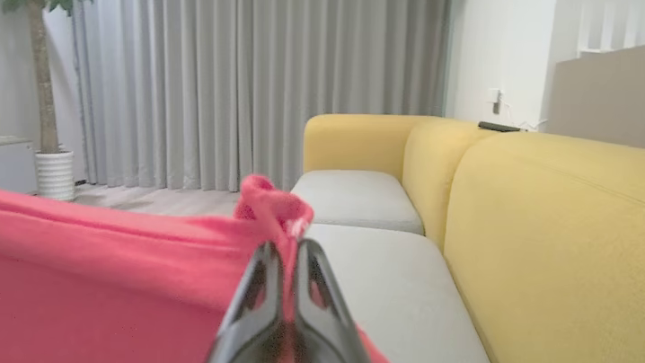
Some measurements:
Depth-wise, the surface at (334, 221) or the surface at (424, 184): which comes first? Reply in plain English. The surface at (334, 221) is nearer the lens.
So how far away from us is the surface at (550, 94) in this picture? Reply in plain English. Roughly 154 cm.
Distance of the surface at (521, 208) relative to the surface at (15, 162)? Reply in plain English. My estimate is 276 cm.
distance from camera to the surface at (15, 162)? Reply in plain English. The surface at (15, 162) sits about 249 cm away.
which one is more distant the surface at (157, 1) or the surface at (521, 208)
Reply in plain English. My answer is the surface at (157, 1).
How far apart are the surface at (550, 94) and the surface at (334, 221) in real space, point to point? Reply in plain English. Approximately 82 cm.
What's the depth to the surface at (245, 91)? Reply in plain English. It's roughly 352 cm from the lens.
